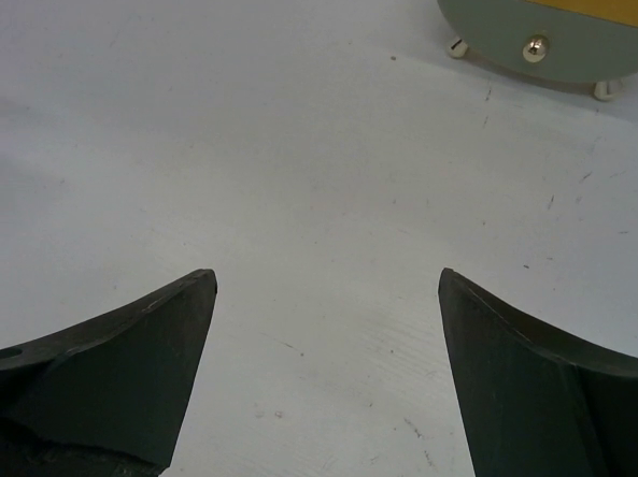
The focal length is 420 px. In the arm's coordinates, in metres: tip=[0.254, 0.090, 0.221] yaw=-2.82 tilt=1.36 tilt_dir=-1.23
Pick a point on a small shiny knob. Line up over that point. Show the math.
Small shiny knob: at (536, 47)
Where the gripper would land: (359, 373)
Error right in the image ≈ 0.163 m
Error up in the image ≈ 0.266 m
Image right, in the arm's axes = (cos(yaw), sin(yaw)) = (cos(-2.82), sin(-2.82)) = (-0.949, -0.316)
Image up, in the arm's axes = (-sin(yaw), cos(yaw)) = (0.316, -0.949)
Move = error right · image right + error up · image up = 0.163 · (-0.949, -0.316) + 0.266 · (0.316, -0.949) = (-0.071, -0.304) m
Goal = tip + move = (0.254, 0.090) + (-0.071, -0.304) = (0.183, -0.214) m
Length of the move = √((-0.071)² + (-0.304)²) = 0.312 m
Lined up before the move (within 0.02 m)? 0.312 ≥ 0.02, so no
